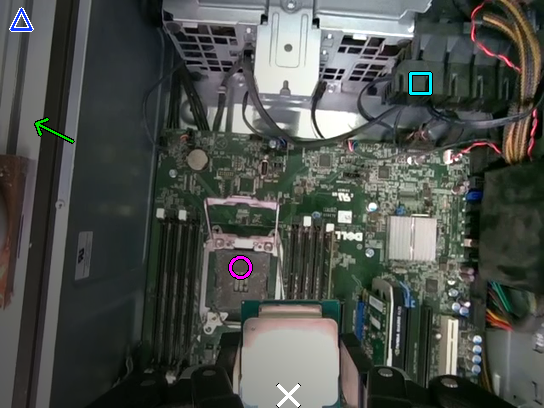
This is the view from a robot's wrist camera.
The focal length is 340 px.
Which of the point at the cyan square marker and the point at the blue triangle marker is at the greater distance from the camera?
The point at the blue triangle marker.
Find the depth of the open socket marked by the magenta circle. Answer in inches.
12.6 inches.
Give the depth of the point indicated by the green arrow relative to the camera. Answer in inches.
13.9 inches.
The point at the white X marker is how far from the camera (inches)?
5.7 inches.
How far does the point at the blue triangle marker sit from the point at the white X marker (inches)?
17.7 inches.
